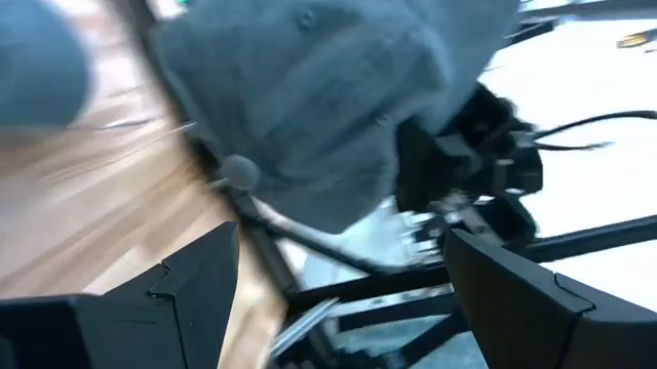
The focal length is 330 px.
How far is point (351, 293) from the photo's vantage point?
2.288 ft

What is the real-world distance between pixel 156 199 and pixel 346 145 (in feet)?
1.209

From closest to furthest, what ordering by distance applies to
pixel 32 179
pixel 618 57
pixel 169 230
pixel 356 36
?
1. pixel 356 36
2. pixel 32 179
3. pixel 169 230
4. pixel 618 57

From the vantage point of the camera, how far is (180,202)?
1.705 feet

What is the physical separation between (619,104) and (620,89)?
0.111 metres

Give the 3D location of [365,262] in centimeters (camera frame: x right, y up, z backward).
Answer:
(7.1, -15.1, -66.6)

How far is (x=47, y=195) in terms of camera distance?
0.343 metres

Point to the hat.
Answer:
[307,103]

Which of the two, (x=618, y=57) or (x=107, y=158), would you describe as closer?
(x=107, y=158)

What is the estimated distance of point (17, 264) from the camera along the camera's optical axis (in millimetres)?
304

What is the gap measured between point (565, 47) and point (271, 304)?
3.401 meters

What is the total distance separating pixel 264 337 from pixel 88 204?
0.388m

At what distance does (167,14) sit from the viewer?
1.951ft

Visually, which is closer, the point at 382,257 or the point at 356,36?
the point at 356,36

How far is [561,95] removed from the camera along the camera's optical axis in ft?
9.290

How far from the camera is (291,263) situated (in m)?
0.748

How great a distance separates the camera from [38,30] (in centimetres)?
29.0

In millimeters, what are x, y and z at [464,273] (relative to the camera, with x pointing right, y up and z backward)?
(39, -25, -96)
